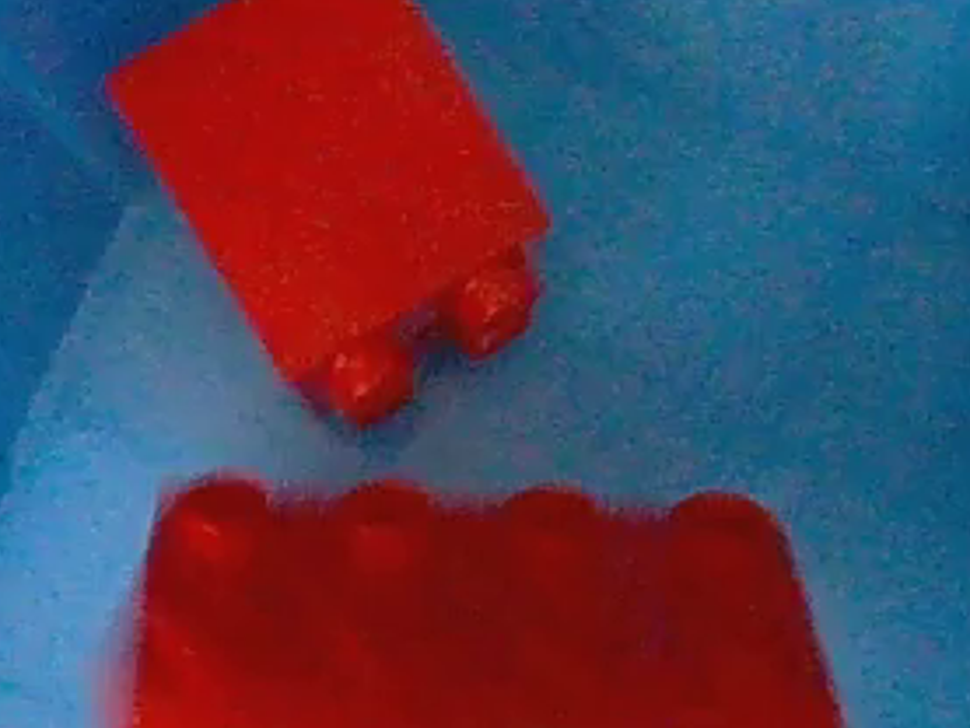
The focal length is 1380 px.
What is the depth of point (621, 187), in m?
0.167
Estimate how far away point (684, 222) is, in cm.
16.6
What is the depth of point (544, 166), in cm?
16.8
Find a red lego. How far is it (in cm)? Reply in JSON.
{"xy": [327, 152], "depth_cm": 14.0}
